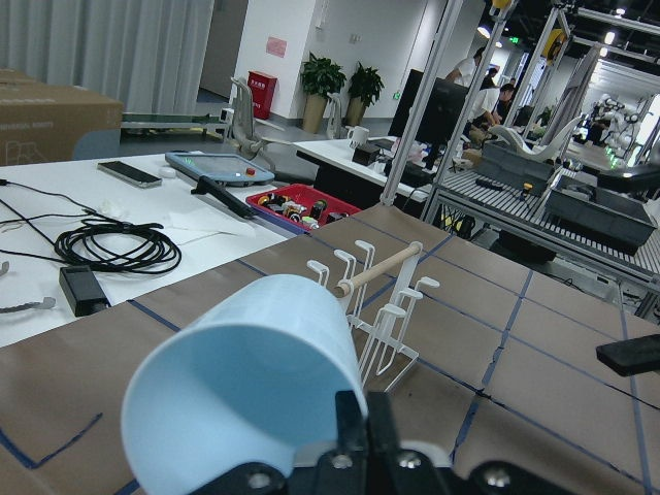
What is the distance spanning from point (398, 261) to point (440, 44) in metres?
0.83

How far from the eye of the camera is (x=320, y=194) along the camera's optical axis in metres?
1.50

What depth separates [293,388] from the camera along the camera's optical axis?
0.21 m

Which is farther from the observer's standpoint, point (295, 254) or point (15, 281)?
point (295, 254)

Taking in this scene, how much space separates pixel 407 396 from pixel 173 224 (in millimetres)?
699

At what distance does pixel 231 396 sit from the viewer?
193 mm

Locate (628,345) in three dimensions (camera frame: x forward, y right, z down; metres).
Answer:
(0.259, 0.161, 0.052)

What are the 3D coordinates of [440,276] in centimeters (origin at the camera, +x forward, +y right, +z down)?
(108.9, 24.6, 6.2)

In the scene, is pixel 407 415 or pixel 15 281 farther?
pixel 15 281

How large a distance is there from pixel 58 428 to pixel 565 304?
107.8 cm

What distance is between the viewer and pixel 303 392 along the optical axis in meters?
0.20

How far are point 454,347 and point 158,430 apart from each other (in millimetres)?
724

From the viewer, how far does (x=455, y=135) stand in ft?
6.19

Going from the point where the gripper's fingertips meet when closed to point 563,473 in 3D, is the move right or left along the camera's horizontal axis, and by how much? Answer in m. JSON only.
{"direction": "right", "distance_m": 0.283}

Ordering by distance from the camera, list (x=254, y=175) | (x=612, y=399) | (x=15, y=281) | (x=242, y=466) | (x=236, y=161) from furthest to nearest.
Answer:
(x=236, y=161) > (x=254, y=175) > (x=612, y=399) > (x=15, y=281) > (x=242, y=466)

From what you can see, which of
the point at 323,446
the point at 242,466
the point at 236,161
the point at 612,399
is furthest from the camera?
the point at 236,161

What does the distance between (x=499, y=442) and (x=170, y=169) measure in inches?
44.78

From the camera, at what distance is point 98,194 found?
1.13 metres

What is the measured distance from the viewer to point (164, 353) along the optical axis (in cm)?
15.8

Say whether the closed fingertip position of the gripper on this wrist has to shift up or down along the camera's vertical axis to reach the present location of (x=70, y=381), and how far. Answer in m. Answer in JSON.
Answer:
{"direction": "down", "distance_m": 0.085}

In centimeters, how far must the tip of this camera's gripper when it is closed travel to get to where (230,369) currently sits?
6.9

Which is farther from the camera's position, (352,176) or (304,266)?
(352,176)

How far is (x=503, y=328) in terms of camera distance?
94.0 centimetres

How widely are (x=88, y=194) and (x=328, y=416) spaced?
1.11 metres

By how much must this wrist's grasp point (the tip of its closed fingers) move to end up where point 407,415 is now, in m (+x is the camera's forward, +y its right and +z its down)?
(0.465, 0.086, 0.159)

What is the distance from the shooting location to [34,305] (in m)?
0.71

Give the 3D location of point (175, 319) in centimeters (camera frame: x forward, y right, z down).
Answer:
(66.5, -21.8, 9.7)
